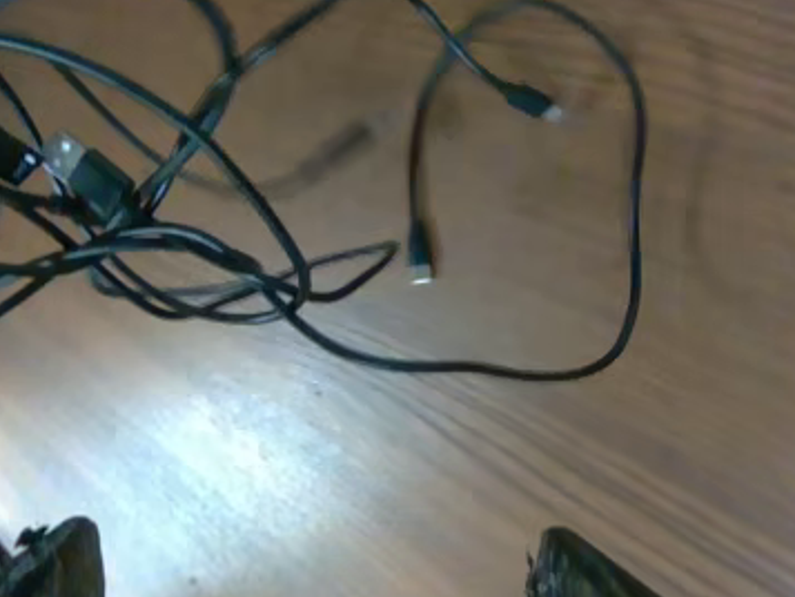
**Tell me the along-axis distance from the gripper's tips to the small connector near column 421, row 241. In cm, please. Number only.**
24.6

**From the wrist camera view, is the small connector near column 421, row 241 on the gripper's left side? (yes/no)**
No

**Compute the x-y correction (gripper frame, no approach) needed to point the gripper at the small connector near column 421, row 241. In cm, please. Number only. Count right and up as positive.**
(4.4, -4.7)

